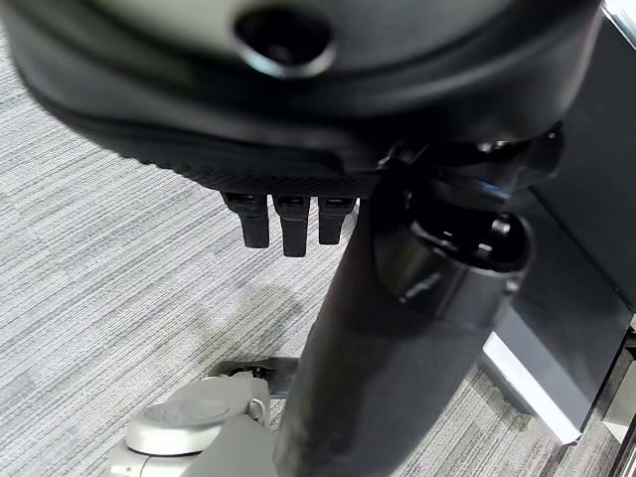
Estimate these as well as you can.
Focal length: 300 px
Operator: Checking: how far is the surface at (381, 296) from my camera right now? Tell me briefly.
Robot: I'd say 6.8 cm.
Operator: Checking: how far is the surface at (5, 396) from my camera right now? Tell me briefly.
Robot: I'd say 45.9 cm.
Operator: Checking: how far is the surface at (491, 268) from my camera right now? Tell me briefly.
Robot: I'd say 6.3 cm.
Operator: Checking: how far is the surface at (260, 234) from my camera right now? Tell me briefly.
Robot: I'd say 15.8 cm.
